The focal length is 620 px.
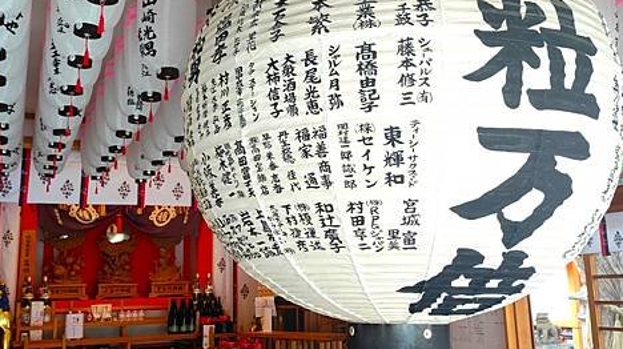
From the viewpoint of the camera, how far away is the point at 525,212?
79 cm

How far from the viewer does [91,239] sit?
6.88m

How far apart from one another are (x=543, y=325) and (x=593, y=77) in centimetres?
412

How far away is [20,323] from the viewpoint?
221 inches

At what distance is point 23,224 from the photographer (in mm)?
6095

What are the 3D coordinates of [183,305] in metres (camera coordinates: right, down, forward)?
(-1.40, 1.43, 6.79)

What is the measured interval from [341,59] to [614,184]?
0.46 meters

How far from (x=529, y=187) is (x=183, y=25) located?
5.17ft

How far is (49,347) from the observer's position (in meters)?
5.65

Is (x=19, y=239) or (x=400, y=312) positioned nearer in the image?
(x=400, y=312)

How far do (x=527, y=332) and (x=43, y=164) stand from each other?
3.50 m

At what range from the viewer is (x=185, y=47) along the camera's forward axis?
207 centimetres

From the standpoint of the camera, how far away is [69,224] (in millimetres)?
6370

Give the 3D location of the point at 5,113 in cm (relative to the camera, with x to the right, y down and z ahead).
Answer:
(-142, -28, 286)

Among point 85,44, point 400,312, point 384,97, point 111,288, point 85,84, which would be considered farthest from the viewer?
point 111,288

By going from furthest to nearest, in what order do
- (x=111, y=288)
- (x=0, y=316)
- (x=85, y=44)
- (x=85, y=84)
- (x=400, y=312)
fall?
1. (x=111, y=288)
2. (x=0, y=316)
3. (x=85, y=84)
4. (x=85, y=44)
5. (x=400, y=312)

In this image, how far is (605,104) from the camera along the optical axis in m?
0.85

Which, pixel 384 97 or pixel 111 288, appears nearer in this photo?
pixel 384 97

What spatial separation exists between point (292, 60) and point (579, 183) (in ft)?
1.34

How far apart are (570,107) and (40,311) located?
19.0ft

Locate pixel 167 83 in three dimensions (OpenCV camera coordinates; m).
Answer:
(-0.55, -0.35, 2.36)

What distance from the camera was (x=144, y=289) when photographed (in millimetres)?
7026

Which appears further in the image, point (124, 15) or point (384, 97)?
point (124, 15)
